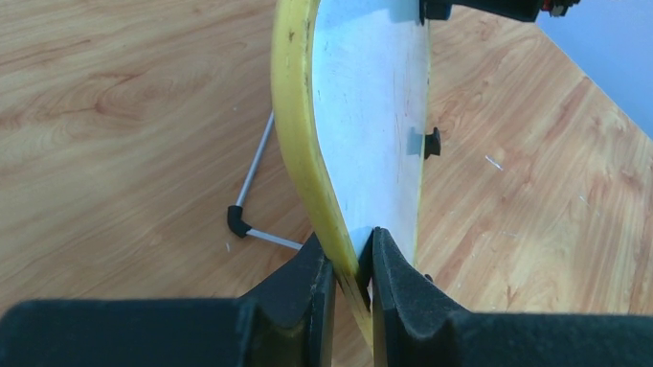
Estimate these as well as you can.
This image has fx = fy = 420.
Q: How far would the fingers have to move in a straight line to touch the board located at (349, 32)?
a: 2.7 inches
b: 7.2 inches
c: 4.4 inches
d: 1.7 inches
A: a
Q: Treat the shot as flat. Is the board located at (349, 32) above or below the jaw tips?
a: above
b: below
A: a
